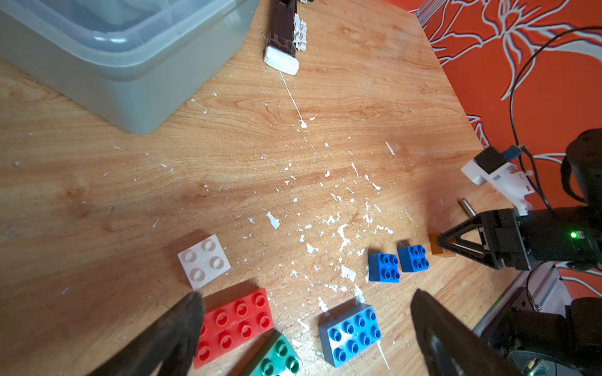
Question: The green brick seen at column 277, row 359: how do the jaws need to move on all three axes to get there? No need to be exact.
Answer: 24 millimetres left, 121 millimetres down and 35 millimetres forward

Question: To line the tool tip up with the wide light blue brick seen at column 350, row 332, do you move up or down in the image?
Answer: Down

Question: Sideways adjustment for the wide light blue brick seen at column 350, row 332? No need to be exact.
Answer: 46 millimetres right

